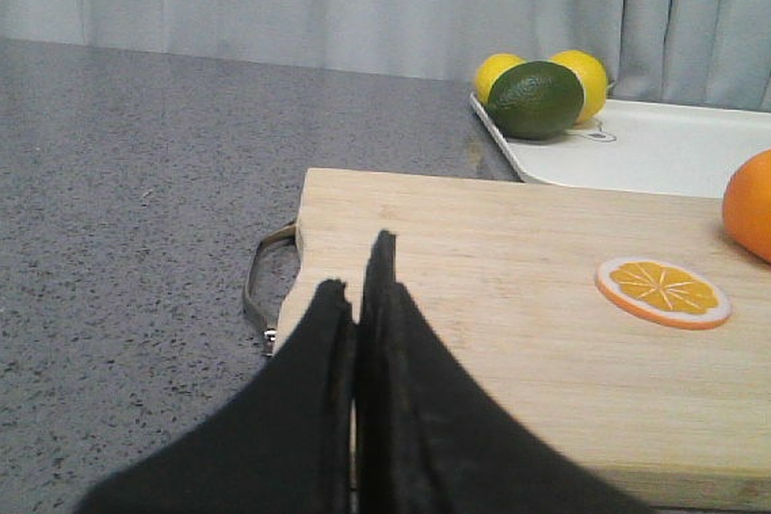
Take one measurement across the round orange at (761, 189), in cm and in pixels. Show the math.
Real size ~ 5.7 cm
Edges: (761, 152), (761, 258)
Size in the image = 258 - 152 = 106 px
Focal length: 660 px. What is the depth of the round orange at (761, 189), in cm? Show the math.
Depth = focal length * real size / size in the image = 660 * 5.7 / 106 = 35.5 cm
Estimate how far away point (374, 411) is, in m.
0.093
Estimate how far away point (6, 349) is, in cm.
25.3
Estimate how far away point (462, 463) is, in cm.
6.6
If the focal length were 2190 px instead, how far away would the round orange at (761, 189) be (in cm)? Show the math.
Depth = focal length * real size / size in the image = 2190 * 5.7 / 106 = 117.8 cm
